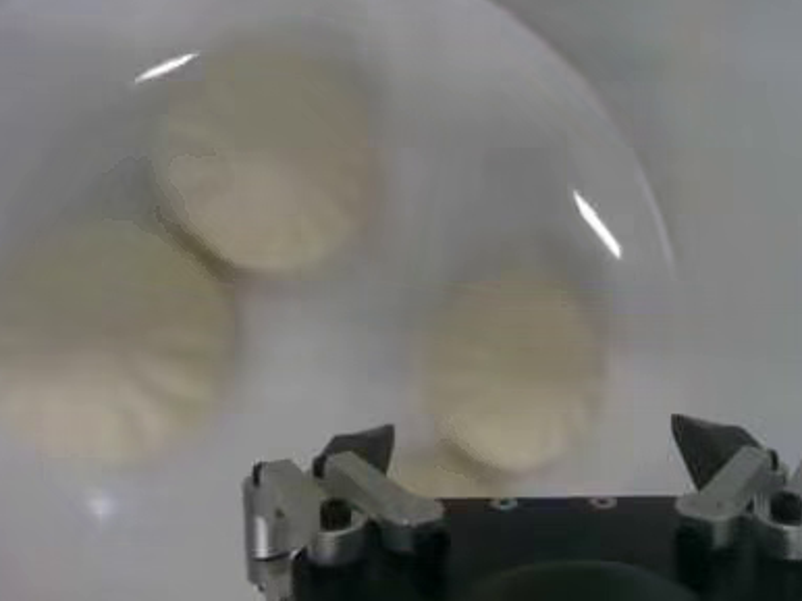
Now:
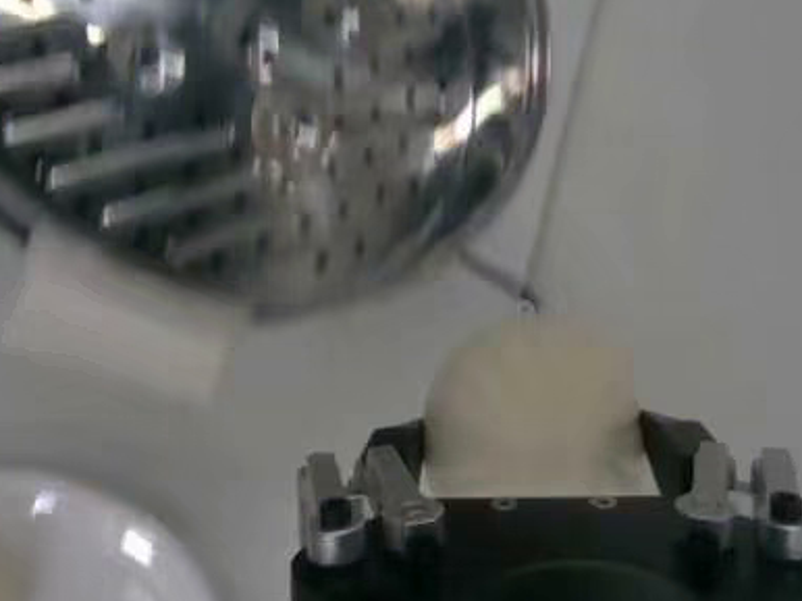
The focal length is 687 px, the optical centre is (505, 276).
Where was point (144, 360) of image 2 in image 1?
out of view
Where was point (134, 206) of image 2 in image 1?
out of view
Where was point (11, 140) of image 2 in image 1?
out of view
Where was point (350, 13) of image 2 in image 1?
out of view
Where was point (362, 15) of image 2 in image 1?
out of view
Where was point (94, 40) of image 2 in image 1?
out of view
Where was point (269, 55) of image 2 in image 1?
out of view
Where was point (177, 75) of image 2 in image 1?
out of view
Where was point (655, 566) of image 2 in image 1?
on the gripper
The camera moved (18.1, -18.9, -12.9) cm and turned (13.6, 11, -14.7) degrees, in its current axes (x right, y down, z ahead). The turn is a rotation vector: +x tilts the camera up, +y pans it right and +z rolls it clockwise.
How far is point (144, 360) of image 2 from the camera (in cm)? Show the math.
Match in image 1: out of view, so can't triangulate
Depth by eye ~ 27.6 cm
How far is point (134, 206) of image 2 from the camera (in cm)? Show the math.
Match in image 1: out of view, so can't triangulate
Depth by eye ~ 32.2 cm
